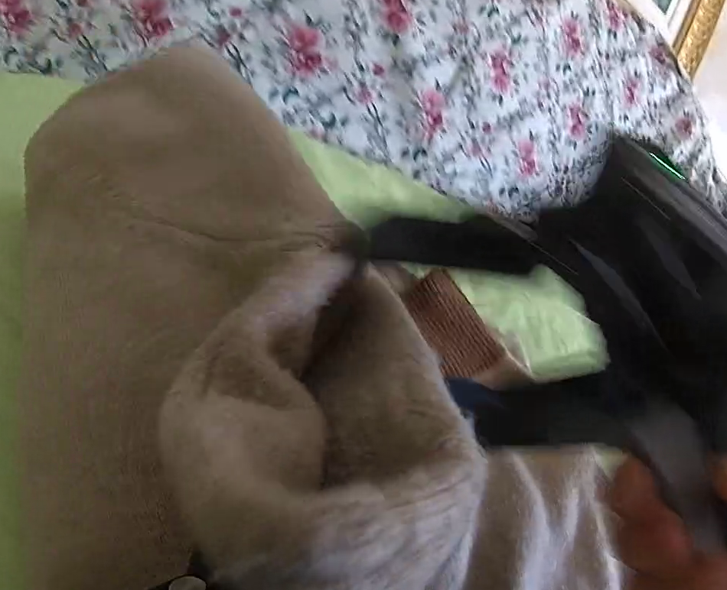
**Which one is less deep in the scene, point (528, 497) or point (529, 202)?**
point (528, 497)

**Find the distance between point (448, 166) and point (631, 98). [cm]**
36.2

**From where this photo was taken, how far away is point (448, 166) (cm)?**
52.4

